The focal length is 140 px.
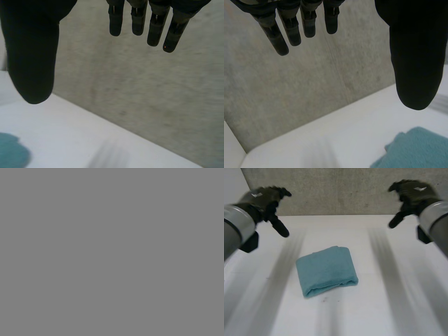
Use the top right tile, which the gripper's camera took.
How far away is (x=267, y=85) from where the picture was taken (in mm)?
636

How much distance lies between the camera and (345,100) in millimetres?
764

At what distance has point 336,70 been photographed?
0.716 meters

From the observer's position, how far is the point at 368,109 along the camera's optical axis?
2.214 feet

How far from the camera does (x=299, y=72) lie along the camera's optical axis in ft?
2.183

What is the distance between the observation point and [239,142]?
640 millimetres

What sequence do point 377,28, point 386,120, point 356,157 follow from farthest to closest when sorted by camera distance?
1. point 377,28
2. point 386,120
3. point 356,157

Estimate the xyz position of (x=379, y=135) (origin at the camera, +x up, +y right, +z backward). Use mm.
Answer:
(-186, 159, -503)

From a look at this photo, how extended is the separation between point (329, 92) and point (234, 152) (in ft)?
1.605

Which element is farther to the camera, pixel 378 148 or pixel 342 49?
pixel 342 49

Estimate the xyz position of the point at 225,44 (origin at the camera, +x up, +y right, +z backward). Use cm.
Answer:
(16.6, -45.6, -56.1)

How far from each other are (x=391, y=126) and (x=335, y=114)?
0.947 ft

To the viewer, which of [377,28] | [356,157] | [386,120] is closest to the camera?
[356,157]

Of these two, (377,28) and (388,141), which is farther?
(377,28)

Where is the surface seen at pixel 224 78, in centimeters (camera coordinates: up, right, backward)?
(2.8, -47.8, -58.3)

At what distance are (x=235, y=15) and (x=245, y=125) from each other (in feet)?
1.583

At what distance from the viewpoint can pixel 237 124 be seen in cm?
63.1

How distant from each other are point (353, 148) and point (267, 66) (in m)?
0.503

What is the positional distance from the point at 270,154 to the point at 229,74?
384mm

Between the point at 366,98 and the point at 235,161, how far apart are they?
2.182 ft

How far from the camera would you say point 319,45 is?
2.193 ft

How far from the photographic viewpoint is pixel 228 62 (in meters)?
0.577

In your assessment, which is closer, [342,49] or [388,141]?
[388,141]
